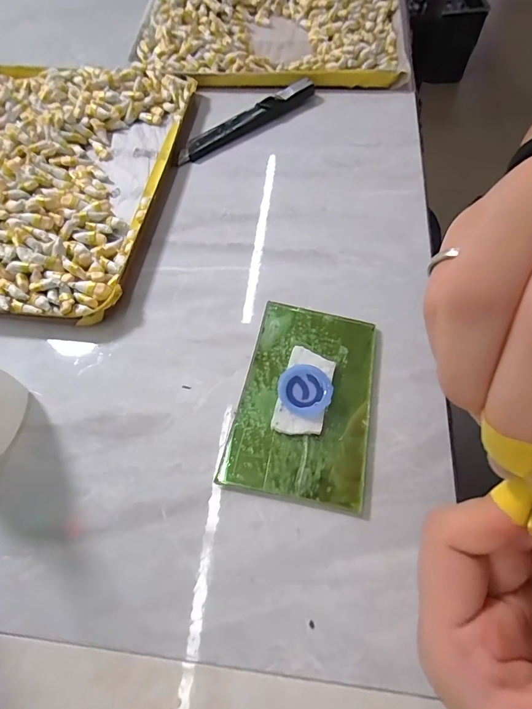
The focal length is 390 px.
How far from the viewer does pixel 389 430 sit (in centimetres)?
19.7

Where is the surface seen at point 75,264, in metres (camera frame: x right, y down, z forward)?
(-0.115, -0.054, 0.234)

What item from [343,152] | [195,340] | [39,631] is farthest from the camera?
[343,152]

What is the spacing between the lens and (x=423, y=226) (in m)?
0.256

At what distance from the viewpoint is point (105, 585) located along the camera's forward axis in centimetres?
17.1

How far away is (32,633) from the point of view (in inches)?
6.44

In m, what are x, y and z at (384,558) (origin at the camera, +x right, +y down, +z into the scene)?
(0.053, 0.091, 0.172)

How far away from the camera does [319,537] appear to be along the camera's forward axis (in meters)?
0.177

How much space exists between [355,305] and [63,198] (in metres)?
0.206

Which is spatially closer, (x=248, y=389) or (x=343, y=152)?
(x=248, y=389)

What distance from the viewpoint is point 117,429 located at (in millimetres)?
203

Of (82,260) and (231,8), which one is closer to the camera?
(82,260)

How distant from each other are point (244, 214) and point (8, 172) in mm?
170

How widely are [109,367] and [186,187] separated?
0.147 metres

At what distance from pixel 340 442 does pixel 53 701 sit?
15.7cm

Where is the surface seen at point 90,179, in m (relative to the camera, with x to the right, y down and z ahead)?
(-0.125, -0.125, 0.277)

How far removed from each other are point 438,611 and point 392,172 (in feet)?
0.884

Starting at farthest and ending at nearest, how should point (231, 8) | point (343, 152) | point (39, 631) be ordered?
1. point (231, 8)
2. point (343, 152)
3. point (39, 631)

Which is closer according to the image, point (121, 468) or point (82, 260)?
point (121, 468)

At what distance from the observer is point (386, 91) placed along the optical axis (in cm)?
32.4

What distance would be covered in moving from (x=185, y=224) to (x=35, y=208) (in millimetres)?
94

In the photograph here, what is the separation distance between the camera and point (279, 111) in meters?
0.308

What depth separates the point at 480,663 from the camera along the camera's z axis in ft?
0.365
